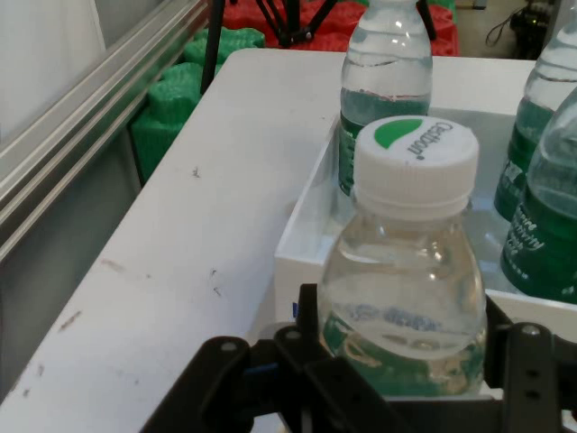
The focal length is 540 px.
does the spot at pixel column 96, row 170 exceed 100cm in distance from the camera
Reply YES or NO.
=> NO
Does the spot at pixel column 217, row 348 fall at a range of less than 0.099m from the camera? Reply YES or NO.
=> NO
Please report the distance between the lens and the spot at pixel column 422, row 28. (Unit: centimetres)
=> about 33.3cm
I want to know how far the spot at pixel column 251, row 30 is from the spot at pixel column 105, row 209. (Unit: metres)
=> about 0.379m
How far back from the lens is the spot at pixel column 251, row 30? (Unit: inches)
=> about 36.0in
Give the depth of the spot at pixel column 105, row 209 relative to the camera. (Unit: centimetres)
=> about 85.4cm
